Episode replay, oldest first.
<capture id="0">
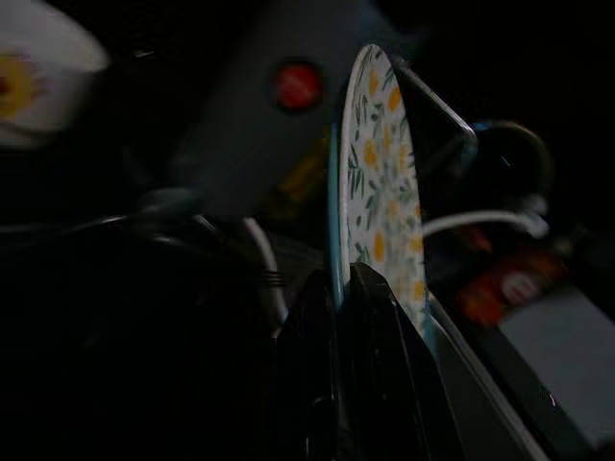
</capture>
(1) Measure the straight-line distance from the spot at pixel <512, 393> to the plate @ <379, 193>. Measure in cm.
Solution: 65.0 cm.
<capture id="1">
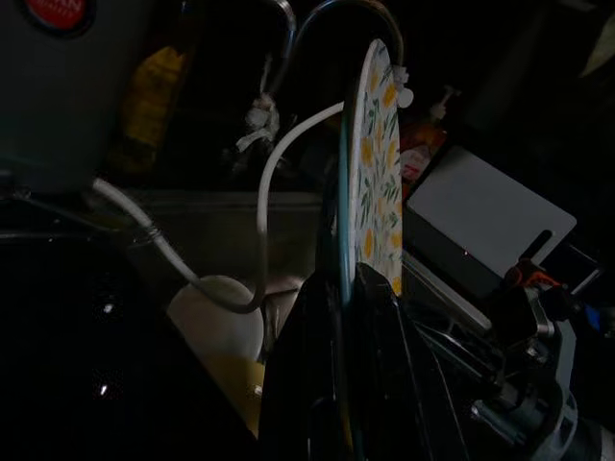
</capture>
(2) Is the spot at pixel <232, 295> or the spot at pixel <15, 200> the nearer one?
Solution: The spot at pixel <15, 200>.
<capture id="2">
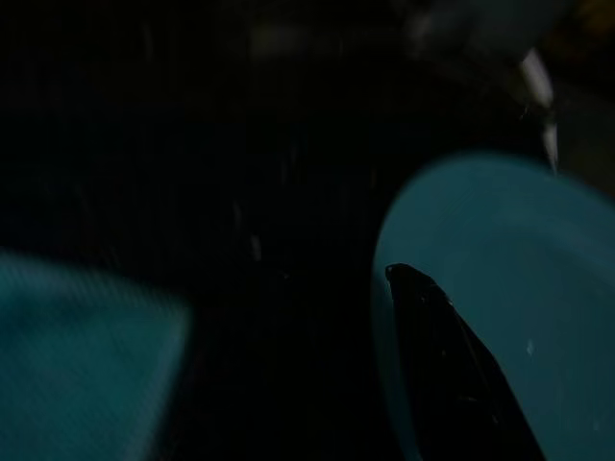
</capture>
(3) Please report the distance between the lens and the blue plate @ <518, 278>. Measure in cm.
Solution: 18.0 cm.
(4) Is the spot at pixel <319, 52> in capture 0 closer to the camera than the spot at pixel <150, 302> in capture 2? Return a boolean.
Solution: False
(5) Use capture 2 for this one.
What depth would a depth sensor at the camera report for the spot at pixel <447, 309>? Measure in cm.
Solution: 8.6 cm.
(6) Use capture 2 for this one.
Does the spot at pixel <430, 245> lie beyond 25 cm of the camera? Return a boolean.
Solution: False
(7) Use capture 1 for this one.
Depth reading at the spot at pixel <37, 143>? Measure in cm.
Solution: 27.8 cm.
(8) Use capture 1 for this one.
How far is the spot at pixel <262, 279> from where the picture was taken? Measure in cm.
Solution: 36.8 cm.
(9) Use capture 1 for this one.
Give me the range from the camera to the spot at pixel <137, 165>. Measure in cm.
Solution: 42.4 cm.
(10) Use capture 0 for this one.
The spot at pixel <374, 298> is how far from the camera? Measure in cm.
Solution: 8.4 cm.
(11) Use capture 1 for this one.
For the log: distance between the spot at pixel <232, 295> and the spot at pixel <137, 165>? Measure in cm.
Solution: 17.8 cm.
